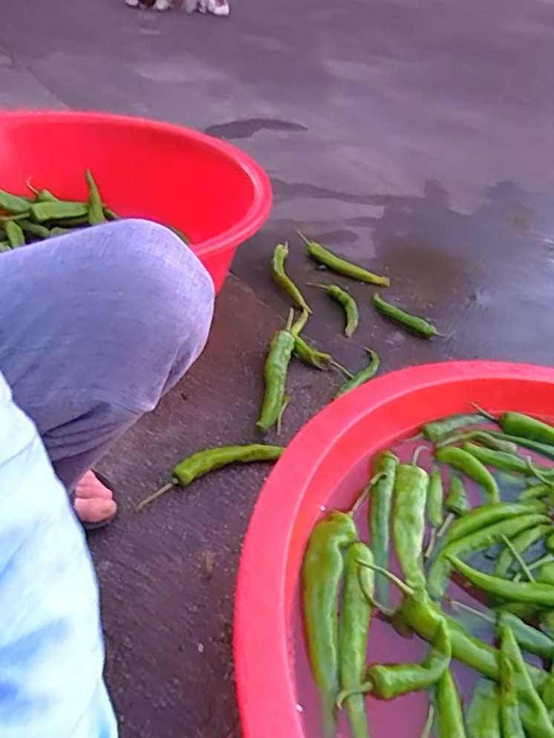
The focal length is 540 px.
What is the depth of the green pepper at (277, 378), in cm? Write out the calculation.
Edge pixels: (289, 311), (274, 425)
Real size ≈ 18.3 cm
Size in the image = √((289 − 274)² + (425 − 311)²) = 115 px
Distance from the camera = focal length × real size ÷ size in the image = 540 × 18.3 ÷ 115 = 85.9 cm
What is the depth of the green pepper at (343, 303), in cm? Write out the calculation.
Edge pixels: (312, 283), (349, 337)
Real size ≈ 13.0 cm
Size in the image = √((349 − 312)² + (337 − 283)²) = 65 px
Distance from the camera = focal length × real size ÷ size in the image = 540 × 13.0 ÷ 65 = 108.0 cm
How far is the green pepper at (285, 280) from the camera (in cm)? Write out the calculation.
Edge pixels: (283, 243), (308, 313)
Real size ≈ 14.8 cm
Size in the image = √((308 − 283)² + (313 − 243)²) = 74 px
Distance from the camera = focal length × real size ÷ size in the image = 540 × 14.8 ÷ 74 = 108.0 cm
